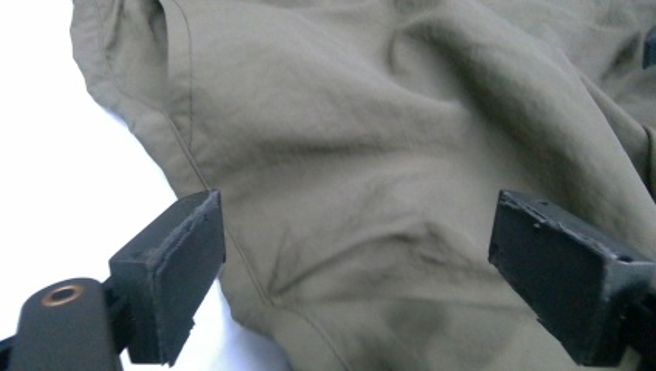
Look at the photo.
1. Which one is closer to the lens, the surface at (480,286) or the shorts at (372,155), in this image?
The surface at (480,286)
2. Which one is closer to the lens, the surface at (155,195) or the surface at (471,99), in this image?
The surface at (155,195)
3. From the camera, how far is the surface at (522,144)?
173 millimetres
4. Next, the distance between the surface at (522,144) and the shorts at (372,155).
80 millimetres
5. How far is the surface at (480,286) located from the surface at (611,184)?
84 millimetres
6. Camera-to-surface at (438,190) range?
162 millimetres
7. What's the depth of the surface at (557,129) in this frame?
161 millimetres
